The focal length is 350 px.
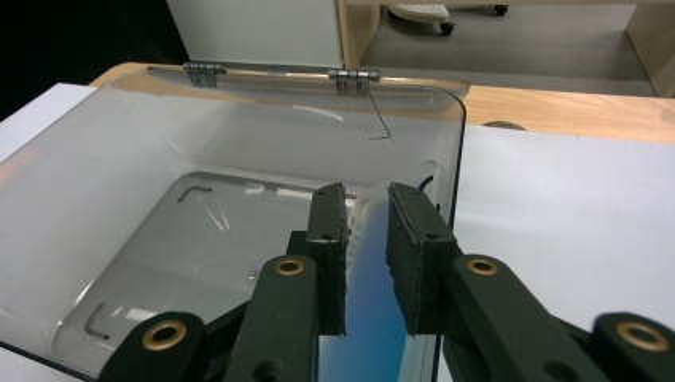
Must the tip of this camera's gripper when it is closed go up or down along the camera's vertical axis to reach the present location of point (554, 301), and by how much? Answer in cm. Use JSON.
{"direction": "down", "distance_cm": 5.8}

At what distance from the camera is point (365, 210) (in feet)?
0.819

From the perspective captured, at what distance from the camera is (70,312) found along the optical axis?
22.8 cm

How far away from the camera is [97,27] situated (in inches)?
45.87

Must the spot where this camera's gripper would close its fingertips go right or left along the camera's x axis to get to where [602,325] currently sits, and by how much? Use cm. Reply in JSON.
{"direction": "right", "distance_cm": 3.4}

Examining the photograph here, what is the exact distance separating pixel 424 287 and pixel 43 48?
140.3 cm

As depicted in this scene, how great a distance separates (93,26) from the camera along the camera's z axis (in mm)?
1150

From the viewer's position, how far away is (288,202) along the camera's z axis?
272 mm

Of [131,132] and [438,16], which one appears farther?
[438,16]

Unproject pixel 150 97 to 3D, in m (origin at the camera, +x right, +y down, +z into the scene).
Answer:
(-0.135, -0.067, 0.250)

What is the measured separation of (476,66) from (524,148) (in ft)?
4.407

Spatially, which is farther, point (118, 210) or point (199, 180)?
point (199, 180)

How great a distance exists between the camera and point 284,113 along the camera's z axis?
238mm

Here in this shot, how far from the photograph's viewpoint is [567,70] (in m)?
1.355

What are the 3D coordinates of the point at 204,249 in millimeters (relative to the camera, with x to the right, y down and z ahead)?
(-96, 43, 252)

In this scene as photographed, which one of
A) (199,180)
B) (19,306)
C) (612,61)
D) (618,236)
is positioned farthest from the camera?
(612,61)

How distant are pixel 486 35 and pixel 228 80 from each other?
171.0cm

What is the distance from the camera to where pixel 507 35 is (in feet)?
5.199

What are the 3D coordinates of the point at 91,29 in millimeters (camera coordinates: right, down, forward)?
(-819, -539, 1147)

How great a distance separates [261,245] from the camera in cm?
24.8

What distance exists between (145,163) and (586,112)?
40.1 cm

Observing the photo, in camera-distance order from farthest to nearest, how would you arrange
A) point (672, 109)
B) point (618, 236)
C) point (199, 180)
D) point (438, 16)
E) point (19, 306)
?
point (438, 16), point (672, 109), point (199, 180), point (618, 236), point (19, 306)

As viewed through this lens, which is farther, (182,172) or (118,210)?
(182,172)

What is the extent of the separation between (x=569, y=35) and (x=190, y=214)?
184.5 cm

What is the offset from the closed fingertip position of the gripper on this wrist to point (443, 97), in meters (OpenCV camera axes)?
(0.047, -0.055, 0.068)

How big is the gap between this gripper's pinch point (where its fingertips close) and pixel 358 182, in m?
0.160

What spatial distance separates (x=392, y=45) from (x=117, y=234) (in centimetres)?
163.6
